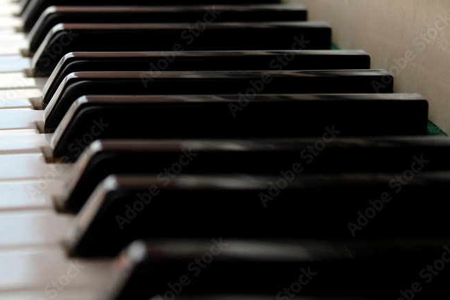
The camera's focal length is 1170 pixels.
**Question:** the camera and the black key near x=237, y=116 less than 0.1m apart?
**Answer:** nope

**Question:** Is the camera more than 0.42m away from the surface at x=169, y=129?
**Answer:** nope

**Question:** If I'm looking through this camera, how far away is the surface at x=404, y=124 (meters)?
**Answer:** about 0.284m

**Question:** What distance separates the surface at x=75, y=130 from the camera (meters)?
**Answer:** about 0.281m

